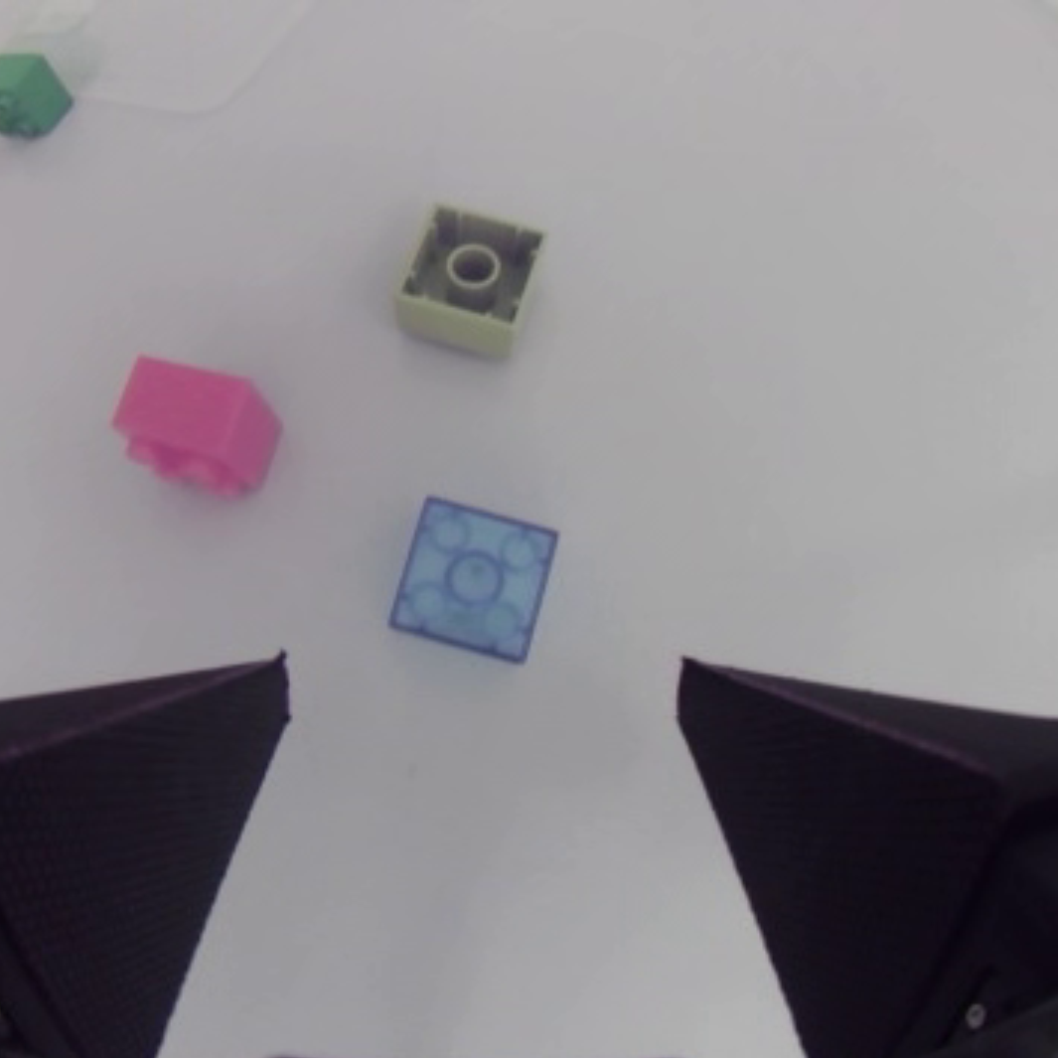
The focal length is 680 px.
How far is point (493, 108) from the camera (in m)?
0.201
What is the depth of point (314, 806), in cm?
15.2
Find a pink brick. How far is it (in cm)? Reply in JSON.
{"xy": [198, 421], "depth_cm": 14.1}
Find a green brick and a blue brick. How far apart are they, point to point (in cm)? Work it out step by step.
Green brick: pixel (19, 87), depth ≈ 16.8 cm
Blue brick: pixel (475, 576), depth ≈ 14.7 cm
Offset in the image plane ≈ 23.9 cm
Depth offset = 16.8 - 14.7 = 2.1 cm
Straight-line distance = √(offset in the image plane² + depth offset²) = √(23.9² + 2.1²) = 24.0 cm
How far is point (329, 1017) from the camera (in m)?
0.138
